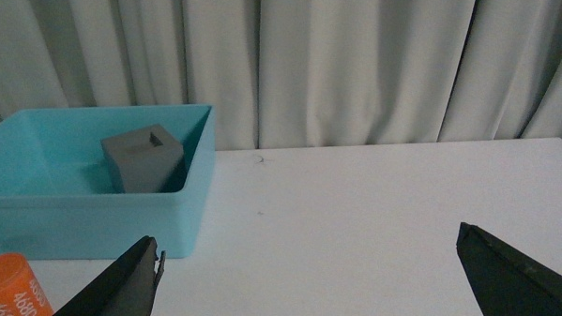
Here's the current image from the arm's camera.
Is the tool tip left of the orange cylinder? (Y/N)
N.
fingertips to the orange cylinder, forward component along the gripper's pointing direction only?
142 mm.
